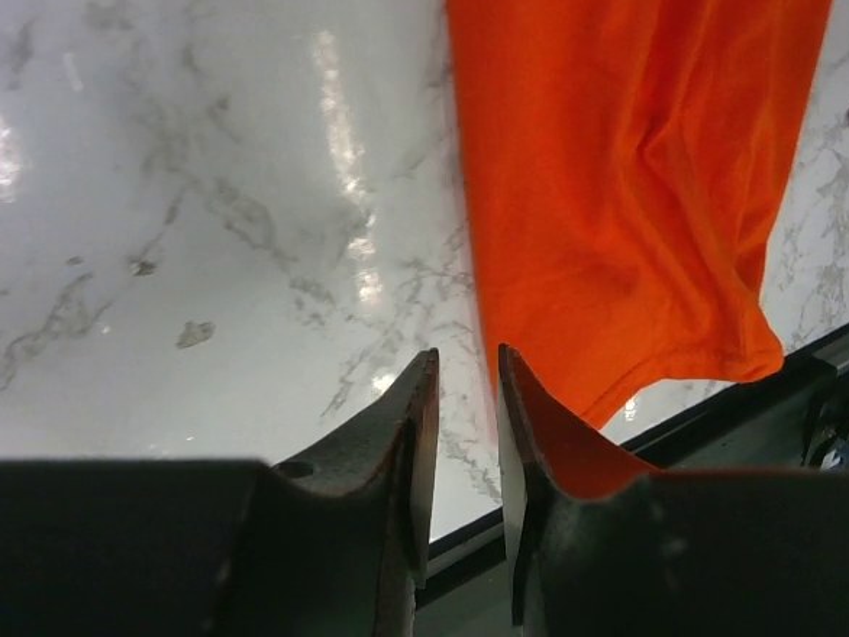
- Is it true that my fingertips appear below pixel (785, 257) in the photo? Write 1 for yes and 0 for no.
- 1
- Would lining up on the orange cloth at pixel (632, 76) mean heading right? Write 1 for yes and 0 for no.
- 1
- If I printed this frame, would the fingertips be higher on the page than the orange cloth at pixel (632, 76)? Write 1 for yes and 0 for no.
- 0
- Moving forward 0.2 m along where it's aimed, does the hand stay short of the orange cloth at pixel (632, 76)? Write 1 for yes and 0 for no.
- 0
